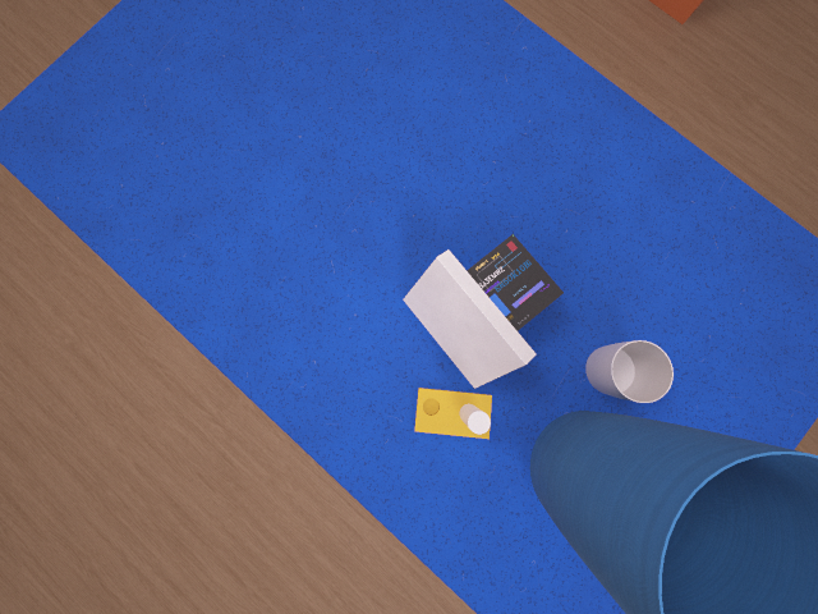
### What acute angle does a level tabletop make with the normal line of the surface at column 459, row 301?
roughly 26 deg

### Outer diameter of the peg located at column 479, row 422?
roughly 21 mm

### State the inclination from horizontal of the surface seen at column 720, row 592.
roughly 89 deg

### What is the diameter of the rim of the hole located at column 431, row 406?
roughly 18 mm

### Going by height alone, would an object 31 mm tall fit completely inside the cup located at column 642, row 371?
yes

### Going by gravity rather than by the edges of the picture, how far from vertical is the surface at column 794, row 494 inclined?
roughly 0 deg

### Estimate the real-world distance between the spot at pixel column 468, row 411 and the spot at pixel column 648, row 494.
roughly 180 mm

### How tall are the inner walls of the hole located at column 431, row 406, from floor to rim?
roughly 7 mm

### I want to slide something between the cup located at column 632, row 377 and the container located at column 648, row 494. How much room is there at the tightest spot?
roughly 14 mm

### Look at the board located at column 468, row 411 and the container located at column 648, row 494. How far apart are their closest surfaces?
roughly 49 mm

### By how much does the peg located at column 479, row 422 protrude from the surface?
roughly 64 mm

